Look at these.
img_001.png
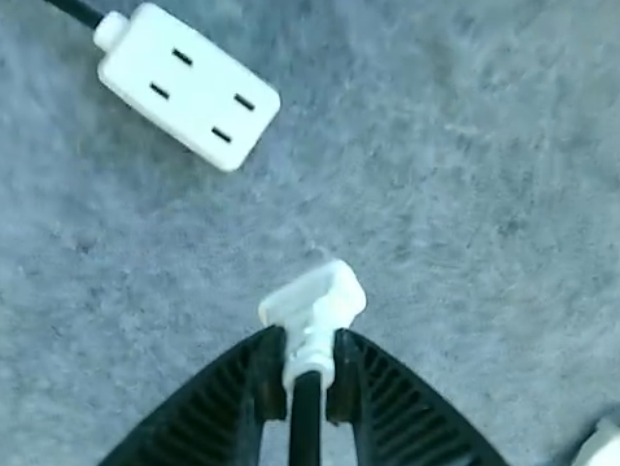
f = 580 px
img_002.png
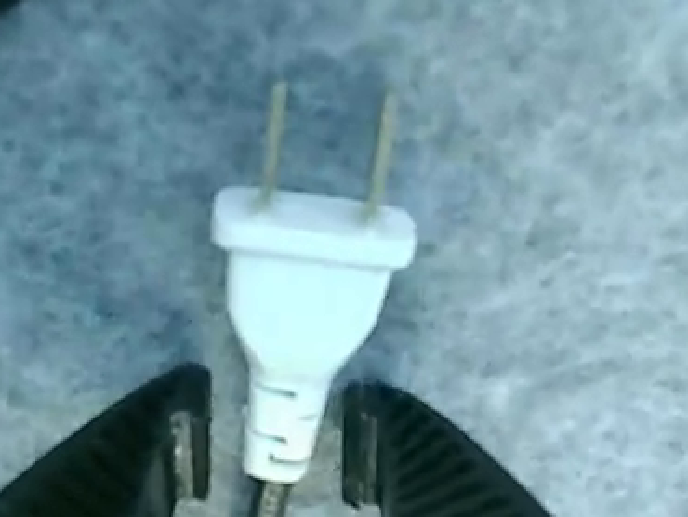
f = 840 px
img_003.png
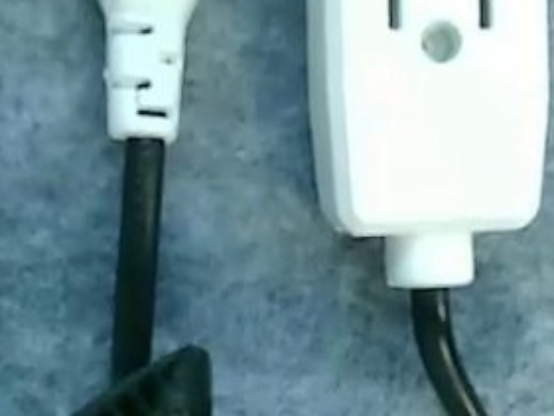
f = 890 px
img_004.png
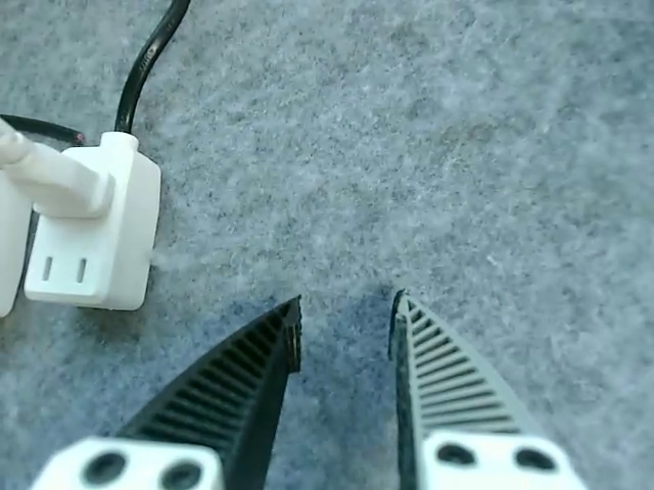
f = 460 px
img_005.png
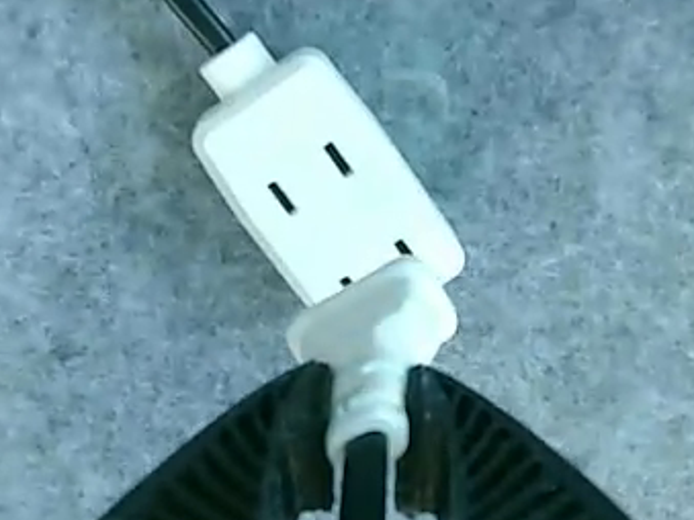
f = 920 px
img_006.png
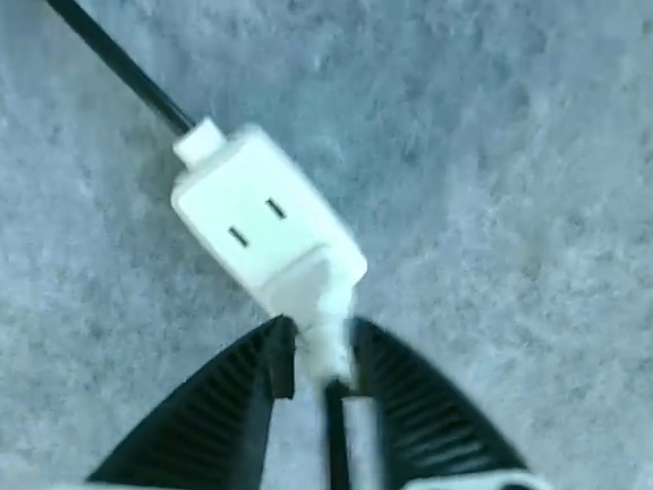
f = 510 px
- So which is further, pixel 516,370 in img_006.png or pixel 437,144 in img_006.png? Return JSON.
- {"value": "pixel 516,370 in img_006.png"}
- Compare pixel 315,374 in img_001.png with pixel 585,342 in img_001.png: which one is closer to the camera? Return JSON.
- {"value": "pixel 315,374 in img_001.png"}
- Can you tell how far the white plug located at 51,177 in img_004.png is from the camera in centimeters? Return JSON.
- {"value_cm": 15.1}
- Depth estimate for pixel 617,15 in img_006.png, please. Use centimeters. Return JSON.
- {"value_cm": 12.2}
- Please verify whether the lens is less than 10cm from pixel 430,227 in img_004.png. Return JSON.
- {"value": false}
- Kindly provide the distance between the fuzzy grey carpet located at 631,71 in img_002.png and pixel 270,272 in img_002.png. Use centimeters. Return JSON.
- {"value_cm": 4.8}
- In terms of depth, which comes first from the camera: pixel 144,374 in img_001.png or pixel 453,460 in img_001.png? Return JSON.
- {"value": "pixel 453,460 in img_001.png"}
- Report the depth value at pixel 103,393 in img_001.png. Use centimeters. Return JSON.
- {"value_cm": 20.5}
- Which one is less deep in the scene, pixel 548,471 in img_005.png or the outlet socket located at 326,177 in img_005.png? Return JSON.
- {"value": "pixel 548,471 in img_005.png"}
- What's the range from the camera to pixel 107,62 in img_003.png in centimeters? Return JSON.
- {"value_cm": 12.0}
